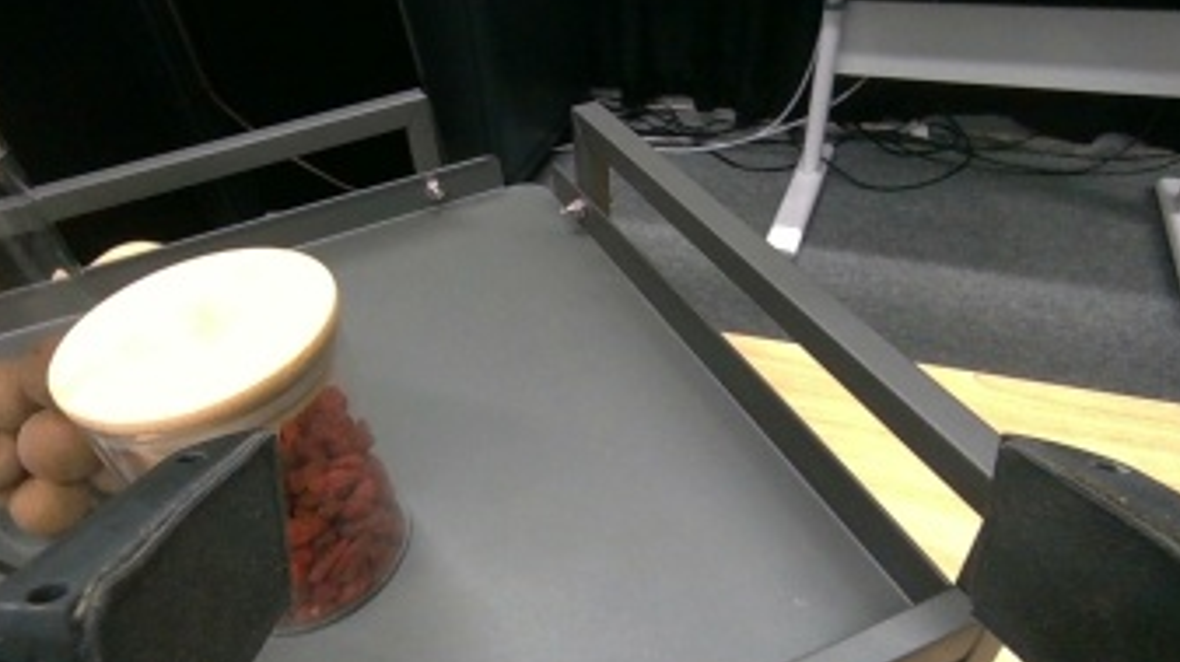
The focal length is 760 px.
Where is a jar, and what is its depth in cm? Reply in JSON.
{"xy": [204, 359], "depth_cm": 16.8}
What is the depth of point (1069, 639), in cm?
8.0
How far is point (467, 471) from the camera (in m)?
0.25
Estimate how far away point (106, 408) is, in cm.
15.9
